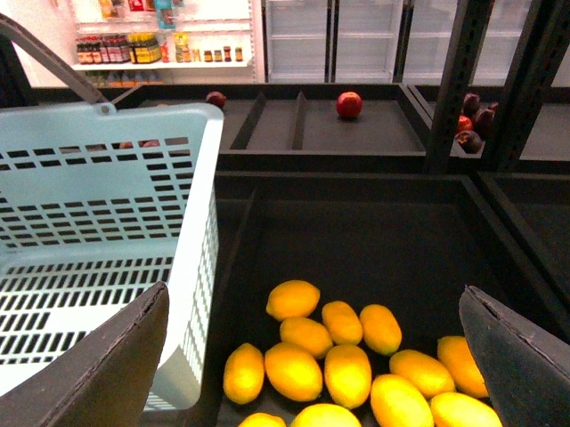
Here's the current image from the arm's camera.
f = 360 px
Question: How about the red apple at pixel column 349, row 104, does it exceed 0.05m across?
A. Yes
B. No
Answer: A. Yes

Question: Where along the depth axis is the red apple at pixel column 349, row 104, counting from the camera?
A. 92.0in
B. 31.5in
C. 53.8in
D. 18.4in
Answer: C. 53.8in

